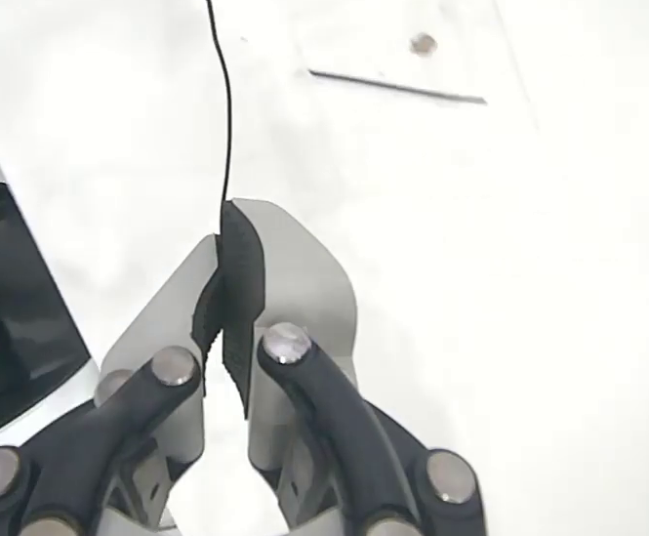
What's the camera's distance to the surface at (613, 268)?
A) 144 millimeters
B) 419 millimeters
C) 206 millimeters
D) 294 millimeters
D)
What's the camera's distance to the surface at (510, 357)?
A) 293 millimeters
B) 190 millimeters
A)
What's the camera's distance to the surface at (398, 50)?
A) 261 millimeters
B) 127 millimeters
C) 539 millimeters
A)
